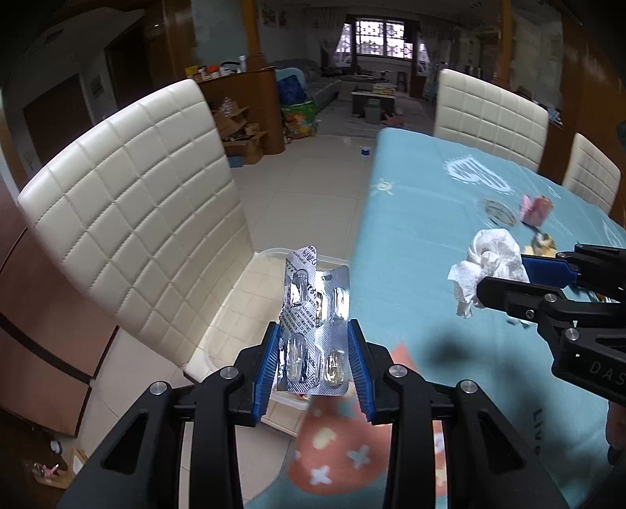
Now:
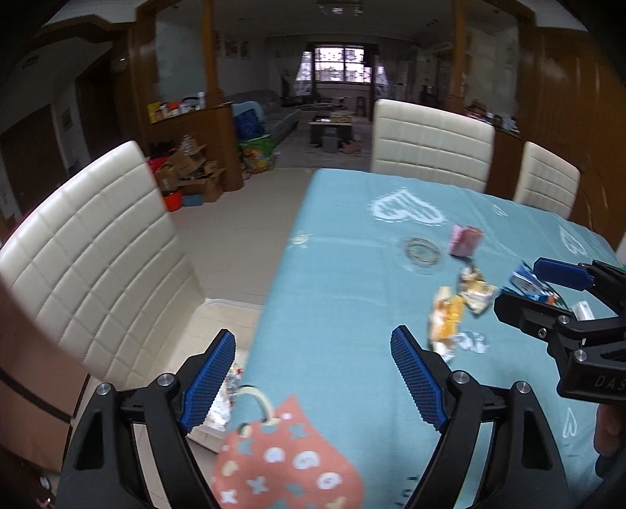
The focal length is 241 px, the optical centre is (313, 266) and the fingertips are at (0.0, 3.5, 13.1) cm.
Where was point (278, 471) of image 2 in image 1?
[385, 436]
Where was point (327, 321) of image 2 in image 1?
[426, 265]
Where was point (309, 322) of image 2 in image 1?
[408, 264]
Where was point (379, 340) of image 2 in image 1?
[475, 288]
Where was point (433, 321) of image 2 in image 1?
[523, 277]
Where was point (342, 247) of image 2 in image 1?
[427, 198]
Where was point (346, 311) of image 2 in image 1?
[443, 257]
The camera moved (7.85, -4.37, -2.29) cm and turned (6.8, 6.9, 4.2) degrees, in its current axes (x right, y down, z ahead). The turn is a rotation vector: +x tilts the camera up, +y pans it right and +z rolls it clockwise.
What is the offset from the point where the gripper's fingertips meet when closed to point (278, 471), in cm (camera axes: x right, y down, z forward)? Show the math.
Same point in image 1: (385, 436)
Lens distortion: too large to triangulate
Estimated depth: about 15.6 cm
Right of the camera: about -3.1 cm
Down from the camera: about 18.5 cm
From the fingertips = (right, down, depth) - fingertips = (-3.1, 18.5, 15.6) - (0.0, 3.5, 13.1) = (-3.1, 15.0, 2.5) cm
If I closed now, would that point be between the fingertips? no
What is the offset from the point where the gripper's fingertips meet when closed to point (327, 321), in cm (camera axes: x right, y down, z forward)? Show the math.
Same point in image 1: (426, 265)
Lens distortion: too large to triangulate
Estimated depth: about 27.9 cm
Right of the camera: about 1.7 cm
Down from the camera: about 6.5 cm
From the fingertips = (right, down, depth) - fingertips = (1.7, 6.5, 27.9) - (0.0, 3.5, 13.1) = (1.7, 3.0, 14.8) cm
If I closed now, would that point be between the fingertips? no
